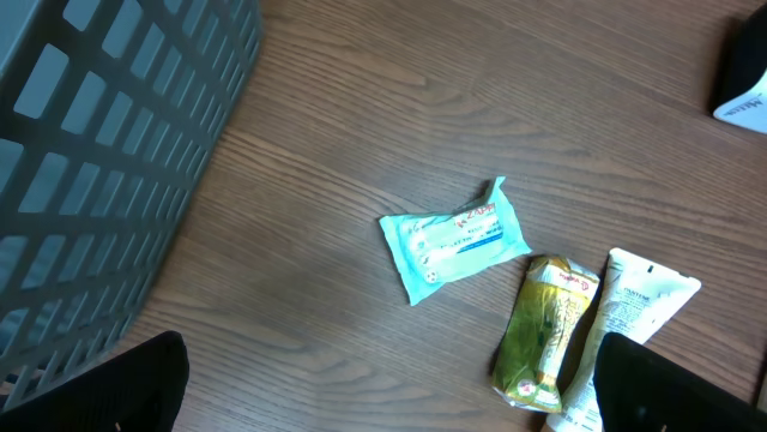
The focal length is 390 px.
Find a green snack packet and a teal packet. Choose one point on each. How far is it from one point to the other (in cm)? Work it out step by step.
Green snack packet: at (560, 286), depth ≈ 34.4 cm
Teal packet: at (446, 245), depth ≈ 34.8 cm
Difference across the image ≈ 10.7 cm
Depth difference = 34.8 - 34.4 = 0.4 cm
Straight-line distance = √(difference across the image² + depth difference²) = √(10.7² + 0.4²) = 10.7 cm
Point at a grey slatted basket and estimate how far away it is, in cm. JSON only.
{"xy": [126, 71], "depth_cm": 17.7}
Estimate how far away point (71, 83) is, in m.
0.15
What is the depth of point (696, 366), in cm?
39.7
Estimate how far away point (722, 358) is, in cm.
40.0
